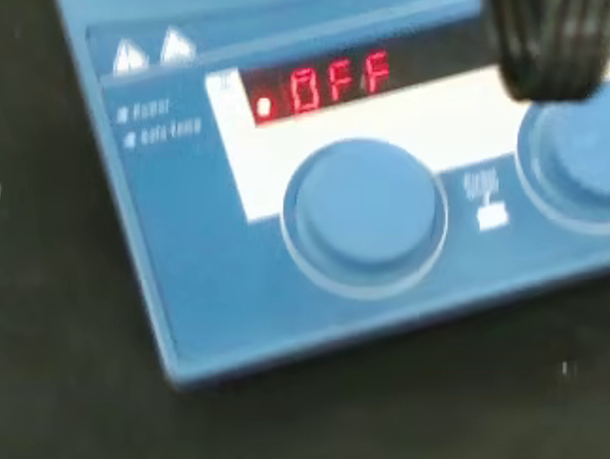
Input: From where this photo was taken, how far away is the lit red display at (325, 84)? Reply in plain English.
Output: The z-distance from the camera to the lit red display at (325, 84) is 30.9 cm.
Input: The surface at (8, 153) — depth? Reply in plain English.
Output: The distance between the lens and the surface at (8, 153) is 34.4 cm.
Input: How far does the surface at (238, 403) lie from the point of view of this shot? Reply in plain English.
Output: The camera is separated from the surface at (238, 403) by 29.6 cm.
